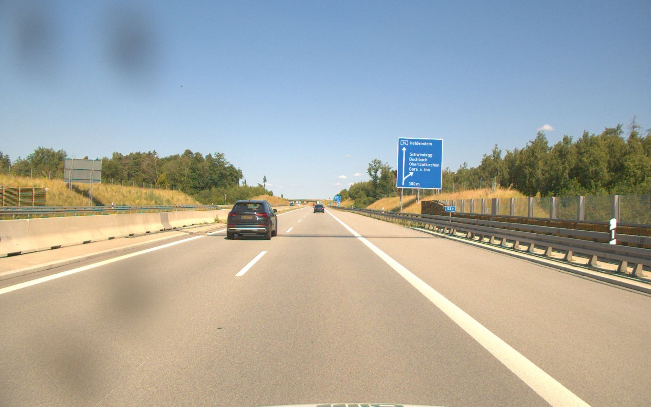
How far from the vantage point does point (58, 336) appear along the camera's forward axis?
20.5ft

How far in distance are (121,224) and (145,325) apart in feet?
47.7

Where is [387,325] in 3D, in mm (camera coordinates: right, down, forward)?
(712, 1518, 6959)

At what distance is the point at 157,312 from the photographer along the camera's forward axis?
7501 mm

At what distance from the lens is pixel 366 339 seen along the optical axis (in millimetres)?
6290

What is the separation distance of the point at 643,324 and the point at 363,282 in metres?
4.96

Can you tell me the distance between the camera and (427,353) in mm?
5734

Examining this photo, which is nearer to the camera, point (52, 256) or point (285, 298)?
point (285, 298)

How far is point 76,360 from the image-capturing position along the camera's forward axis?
5.24 m

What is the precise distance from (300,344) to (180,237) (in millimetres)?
18539

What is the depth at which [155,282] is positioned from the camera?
10.3 m

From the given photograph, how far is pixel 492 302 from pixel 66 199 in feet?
176

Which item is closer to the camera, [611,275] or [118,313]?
[118,313]

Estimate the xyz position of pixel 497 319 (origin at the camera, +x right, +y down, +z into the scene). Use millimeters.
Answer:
(2245, 1530, 7367)

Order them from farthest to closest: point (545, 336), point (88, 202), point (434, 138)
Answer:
point (434, 138) > point (88, 202) > point (545, 336)

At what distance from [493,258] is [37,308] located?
11823 millimetres

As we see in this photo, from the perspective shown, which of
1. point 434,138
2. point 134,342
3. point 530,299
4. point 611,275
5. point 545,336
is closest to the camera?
point 134,342

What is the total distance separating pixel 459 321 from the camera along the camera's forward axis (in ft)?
23.9

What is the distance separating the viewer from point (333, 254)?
16.8 metres

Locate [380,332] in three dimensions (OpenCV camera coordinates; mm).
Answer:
(599, 1503, 6548)

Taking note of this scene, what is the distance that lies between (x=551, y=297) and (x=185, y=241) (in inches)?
605

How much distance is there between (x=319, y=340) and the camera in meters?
6.17

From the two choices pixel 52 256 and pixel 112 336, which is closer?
pixel 112 336
